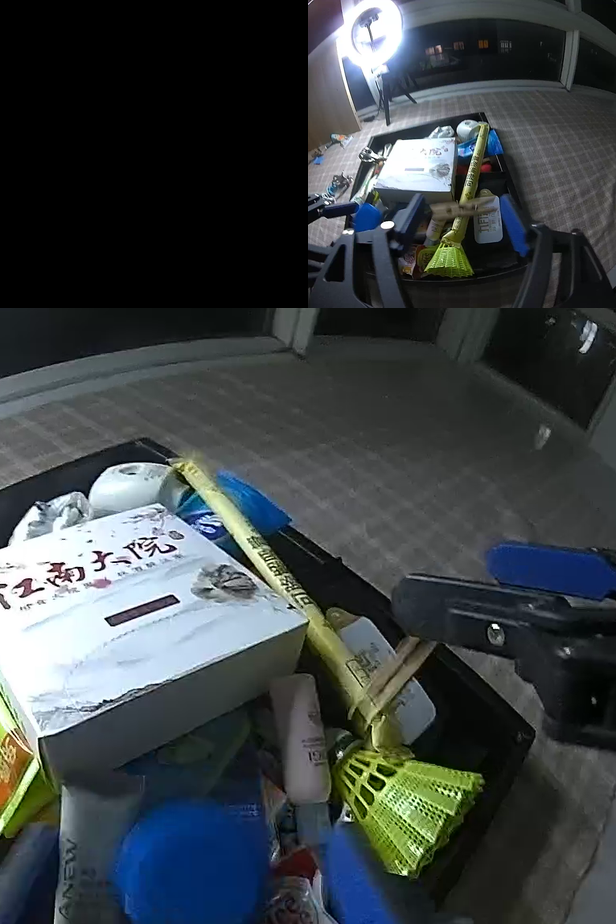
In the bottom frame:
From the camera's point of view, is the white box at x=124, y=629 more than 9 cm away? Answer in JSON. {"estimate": true}
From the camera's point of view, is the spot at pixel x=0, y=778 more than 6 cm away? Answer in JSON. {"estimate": true}
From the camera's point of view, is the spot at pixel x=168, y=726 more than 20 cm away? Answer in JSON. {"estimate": false}
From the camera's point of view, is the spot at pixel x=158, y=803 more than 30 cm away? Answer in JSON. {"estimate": false}
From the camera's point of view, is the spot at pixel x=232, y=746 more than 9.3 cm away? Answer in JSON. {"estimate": true}
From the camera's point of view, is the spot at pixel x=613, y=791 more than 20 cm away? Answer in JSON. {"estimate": true}
